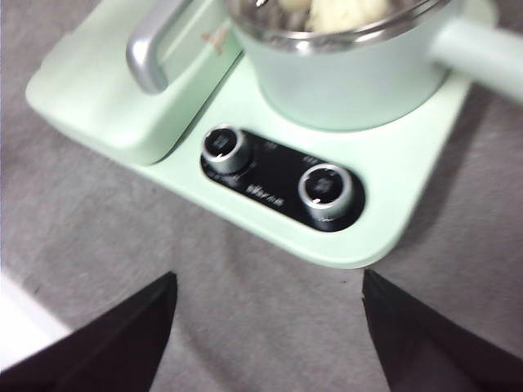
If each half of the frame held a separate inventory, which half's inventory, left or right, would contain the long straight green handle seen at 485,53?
Right.
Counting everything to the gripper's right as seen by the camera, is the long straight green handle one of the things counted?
Yes.
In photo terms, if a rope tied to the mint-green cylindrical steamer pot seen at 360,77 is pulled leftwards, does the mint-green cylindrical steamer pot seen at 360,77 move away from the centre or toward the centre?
Toward the centre.
